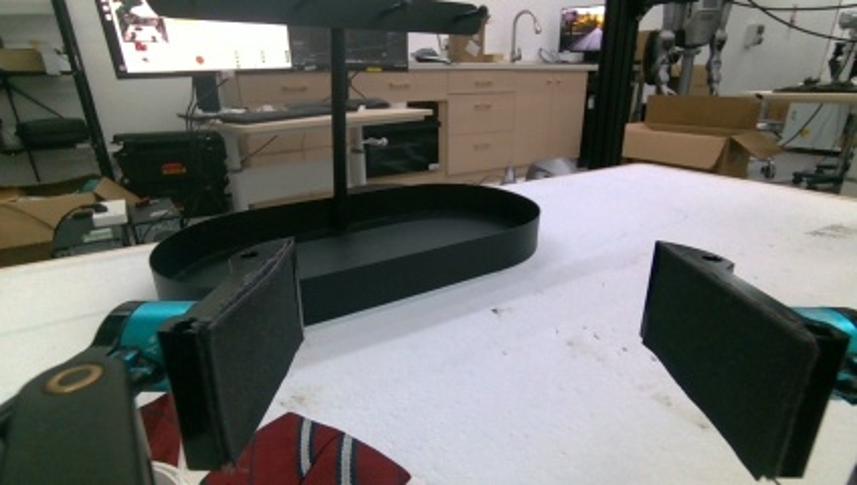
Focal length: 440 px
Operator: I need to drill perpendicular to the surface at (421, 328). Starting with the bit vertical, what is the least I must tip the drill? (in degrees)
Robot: 0
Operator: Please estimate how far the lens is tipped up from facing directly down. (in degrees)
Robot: 68
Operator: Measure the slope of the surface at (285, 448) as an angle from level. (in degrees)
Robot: 9
